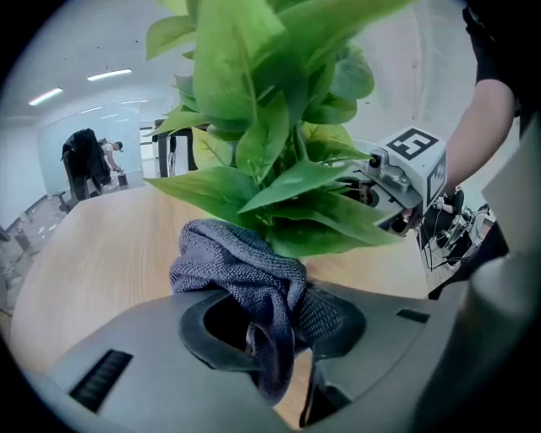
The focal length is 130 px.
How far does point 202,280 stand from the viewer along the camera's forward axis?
0.078 meters

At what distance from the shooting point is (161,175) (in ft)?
1.541

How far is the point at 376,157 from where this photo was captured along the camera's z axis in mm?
126

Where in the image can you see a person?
(108, 152)

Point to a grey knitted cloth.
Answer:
(241,271)

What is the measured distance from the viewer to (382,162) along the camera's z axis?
123 millimetres

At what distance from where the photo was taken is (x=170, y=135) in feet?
1.431

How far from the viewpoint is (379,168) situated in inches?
5.07
